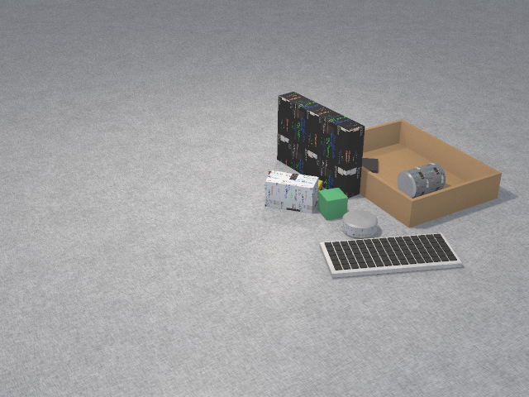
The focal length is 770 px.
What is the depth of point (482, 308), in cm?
160.6
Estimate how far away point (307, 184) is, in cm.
191.9
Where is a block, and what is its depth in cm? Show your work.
Position in the image: (332, 203)
Edges: (317, 203), (347, 203)
Size in the image = 347 - 317 = 30 px
Actual size ≈ 7.5 cm
Depth = focal length · actual size / size in the image = 770 · 7.5 / 30 = 192.5 cm
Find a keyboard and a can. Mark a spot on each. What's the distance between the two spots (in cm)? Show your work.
Keyboard: pixel (388, 255), depth ≈ 174.8 cm
Can: pixel (359, 224), depth ≈ 182.9 cm
Gap across the image ≈ 8.7 cm
Depth gap = 182.9 - 174.8 = 8.1 cm
Total distance = √(gap across the image² + depth gap²) = √(8.7² + 8.1²) = 11.9 cm
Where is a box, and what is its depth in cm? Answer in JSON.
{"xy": [320, 143], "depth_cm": 201.8}
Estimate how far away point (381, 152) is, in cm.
224.7
